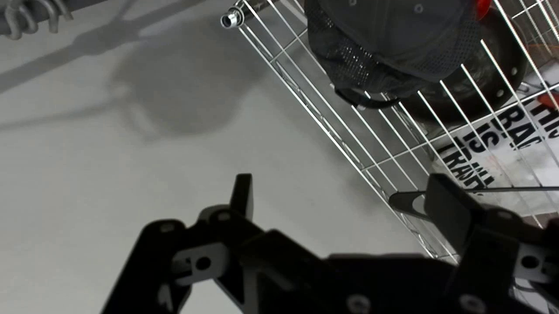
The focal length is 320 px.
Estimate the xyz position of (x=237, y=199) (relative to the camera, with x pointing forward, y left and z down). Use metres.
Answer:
(0.130, 0.018, 0.017)

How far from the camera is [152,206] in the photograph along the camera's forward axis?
0.620m

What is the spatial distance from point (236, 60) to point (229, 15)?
49.3 centimetres

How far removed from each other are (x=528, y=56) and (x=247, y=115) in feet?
2.040

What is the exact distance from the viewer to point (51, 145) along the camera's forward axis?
55.8 cm

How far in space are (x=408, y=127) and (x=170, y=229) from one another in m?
0.797

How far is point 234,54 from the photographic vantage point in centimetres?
93.8

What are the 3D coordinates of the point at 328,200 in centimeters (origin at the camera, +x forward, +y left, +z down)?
(90.4, -13.2, 12.2)

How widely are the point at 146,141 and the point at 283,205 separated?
13.87 inches

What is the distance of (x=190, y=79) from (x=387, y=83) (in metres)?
0.552

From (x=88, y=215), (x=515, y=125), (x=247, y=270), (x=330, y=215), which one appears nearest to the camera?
(x=247, y=270)

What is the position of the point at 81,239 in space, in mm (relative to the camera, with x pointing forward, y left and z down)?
(528, 329, 135)

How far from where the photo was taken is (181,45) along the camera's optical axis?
832 mm

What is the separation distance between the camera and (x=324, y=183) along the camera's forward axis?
924mm

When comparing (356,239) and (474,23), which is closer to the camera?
(474,23)

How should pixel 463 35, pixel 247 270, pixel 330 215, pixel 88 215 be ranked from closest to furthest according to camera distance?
pixel 247 270 → pixel 463 35 → pixel 88 215 → pixel 330 215

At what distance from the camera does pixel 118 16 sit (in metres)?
0.756

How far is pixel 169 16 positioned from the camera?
2.802ft

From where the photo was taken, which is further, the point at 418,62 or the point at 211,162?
the point at 211,162

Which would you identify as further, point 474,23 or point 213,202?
point 213,202

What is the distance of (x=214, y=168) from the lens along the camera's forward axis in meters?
0.738

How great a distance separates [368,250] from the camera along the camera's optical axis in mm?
916

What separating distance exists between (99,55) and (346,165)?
2.377 feet
